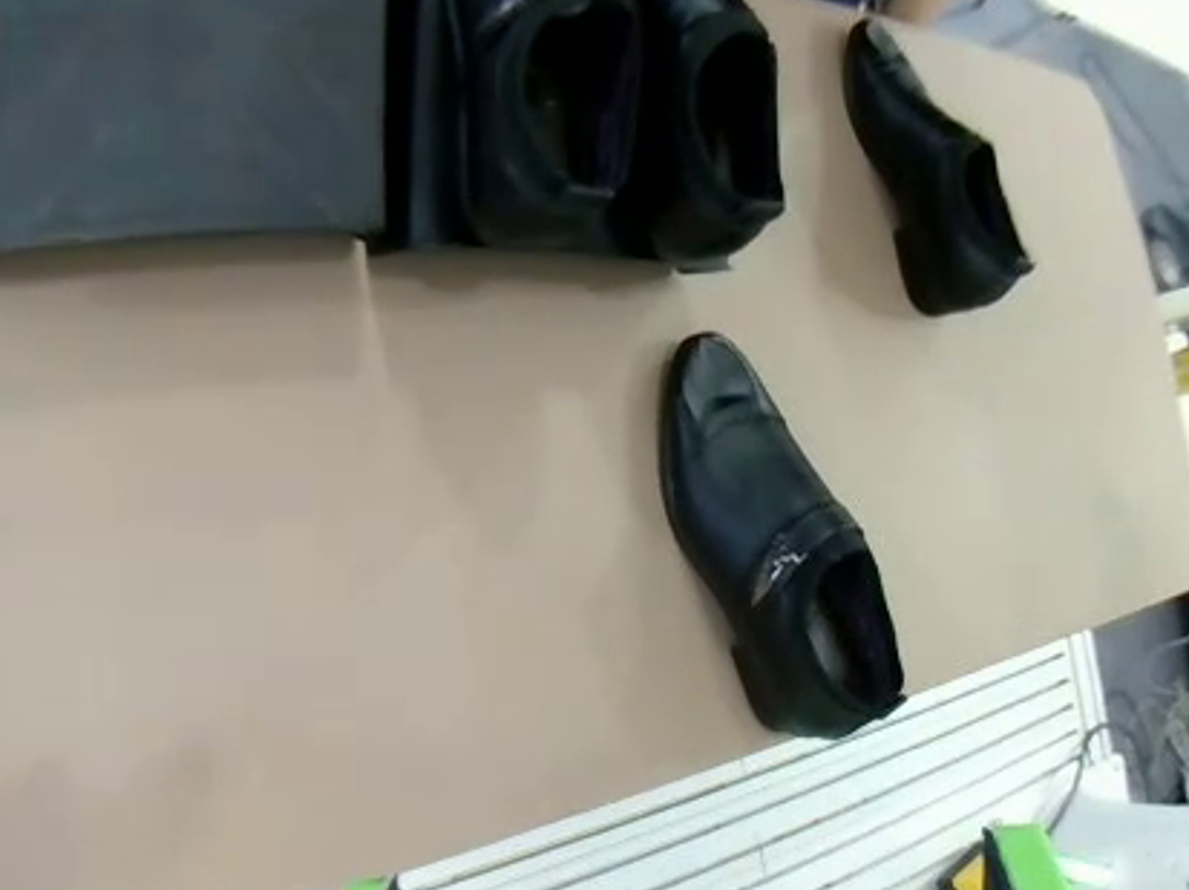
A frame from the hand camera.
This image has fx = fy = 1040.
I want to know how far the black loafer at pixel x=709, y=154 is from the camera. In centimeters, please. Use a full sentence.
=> The black loafer at pixel x=709, y=154 sits 52.0 cm from the camera.
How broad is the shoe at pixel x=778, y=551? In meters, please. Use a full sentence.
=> From the image, the width of the shoe at pixel x=778, y=551 is estimated at 0.101 m.
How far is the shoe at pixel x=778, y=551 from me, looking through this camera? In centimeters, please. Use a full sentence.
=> In this image, the depth of the shoe at pixel x=778, y=551 is roughly 62.6 cm.
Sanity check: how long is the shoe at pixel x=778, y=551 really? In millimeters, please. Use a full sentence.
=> The physical length of the shoe at pixel x=778, y=551 comes to roughly 269 mm.
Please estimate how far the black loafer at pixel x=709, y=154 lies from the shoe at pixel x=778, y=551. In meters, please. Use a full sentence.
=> A straight line from the black loafer at pixel x=709, y=154 to the shoe at pixel x=778, y=551 would be 0.237 m long.
